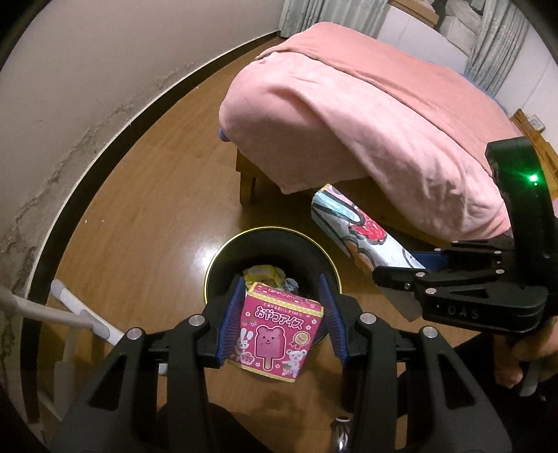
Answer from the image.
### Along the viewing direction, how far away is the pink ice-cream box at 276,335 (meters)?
It's roughly 0.093 meters from the lens.

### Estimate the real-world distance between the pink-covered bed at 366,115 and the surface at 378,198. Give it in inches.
approx 9.1 inches

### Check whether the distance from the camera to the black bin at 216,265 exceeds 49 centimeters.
No.

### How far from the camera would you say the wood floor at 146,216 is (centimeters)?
59.9 centimeters or so.

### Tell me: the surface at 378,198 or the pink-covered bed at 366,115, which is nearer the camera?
Should be the pink-covered bed at 366,115.

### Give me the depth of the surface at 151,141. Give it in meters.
Approximately 0.746 meters.

